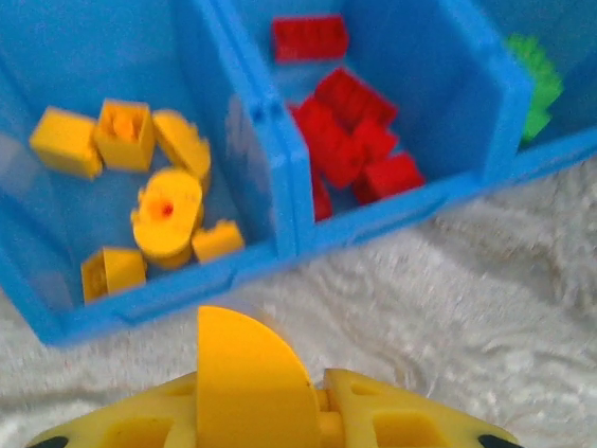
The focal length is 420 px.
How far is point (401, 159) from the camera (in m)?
0.314
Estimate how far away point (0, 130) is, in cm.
23.8
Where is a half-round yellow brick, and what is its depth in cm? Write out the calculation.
Location: (242, 375)
Edge pixels: (197, 398), (318, 398)
Size in pixels = 318 - 197 = 121 px
True size ~ 2.0 cm
Distance = focal length * true size / size in pixels = 420 * 2.0 / 121 = 6.9 cm
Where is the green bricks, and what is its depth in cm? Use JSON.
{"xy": [543, 87], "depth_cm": 32.6}
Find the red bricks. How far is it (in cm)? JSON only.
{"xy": [353, 132], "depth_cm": 32.7}
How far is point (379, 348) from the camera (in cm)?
29.5
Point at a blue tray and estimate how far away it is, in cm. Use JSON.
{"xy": [274, 195], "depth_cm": 22.4}
